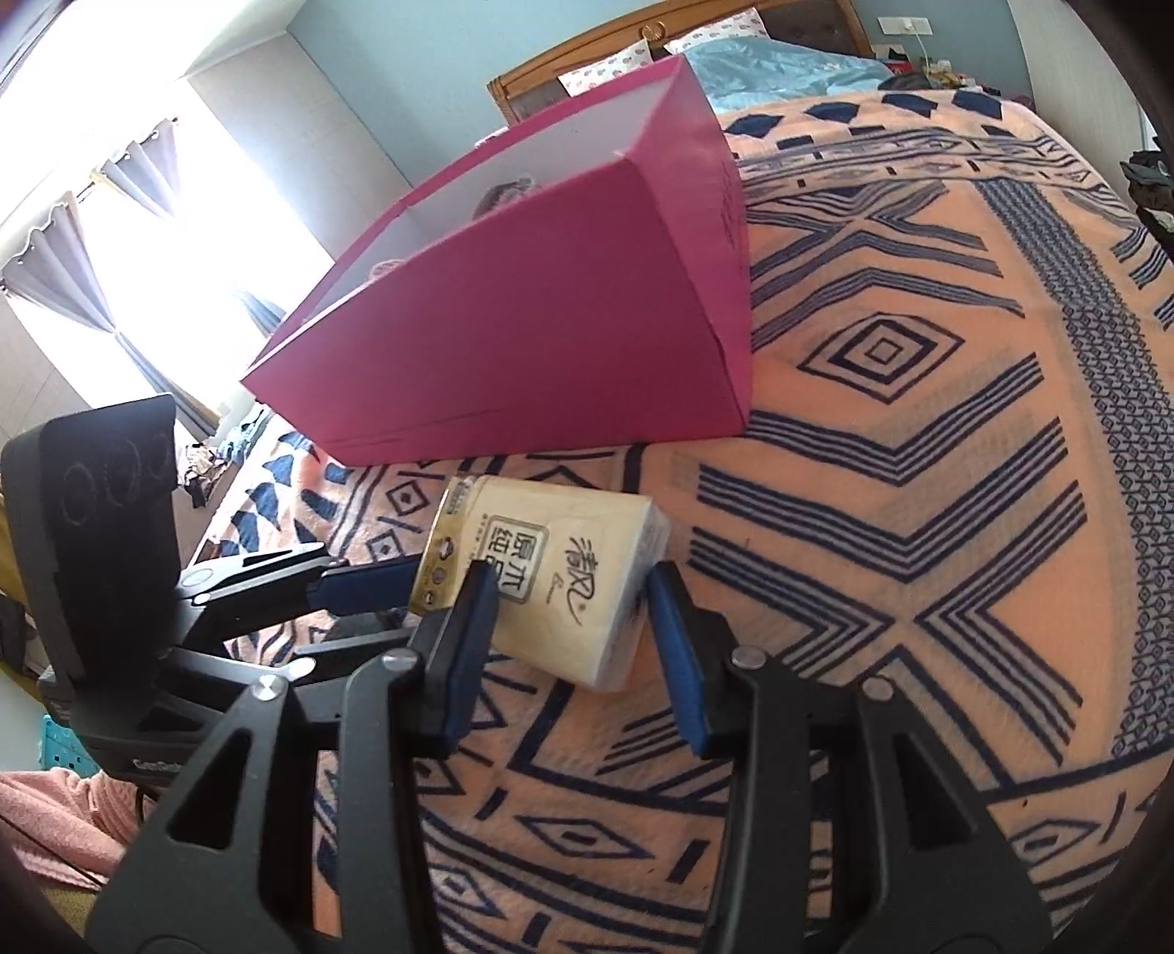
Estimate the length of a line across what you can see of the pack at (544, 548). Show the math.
Actual size ~ 5.1 cm
Edges: (514, 657), (563, 485)
Size in the image = sqrt((563 - 514)**2 + (657 - 485)**2) = 179 px
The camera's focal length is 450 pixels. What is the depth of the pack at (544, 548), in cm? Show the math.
Distance = focal length * actual size / size in the image = 450 * 5.1 / 179 = 12.8 cm
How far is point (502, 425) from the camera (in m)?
0.196
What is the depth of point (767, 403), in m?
0.158
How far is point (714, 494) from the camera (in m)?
0.150
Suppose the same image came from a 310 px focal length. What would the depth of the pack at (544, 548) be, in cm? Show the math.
Distance = focal length * actual size / size in the image = 310 * 5.1 / 179 = 8.8 cm
